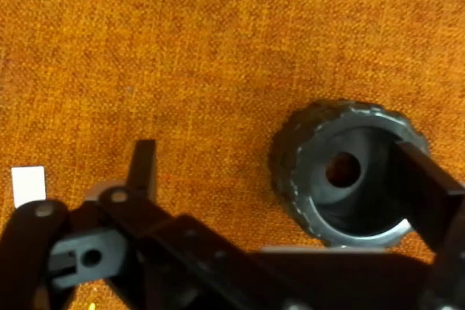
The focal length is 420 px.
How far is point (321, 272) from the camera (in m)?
0.090
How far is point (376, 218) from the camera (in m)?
0.173
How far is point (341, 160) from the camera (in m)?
0.183
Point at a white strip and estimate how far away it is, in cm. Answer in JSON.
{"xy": [27, 175], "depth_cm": 18.4}
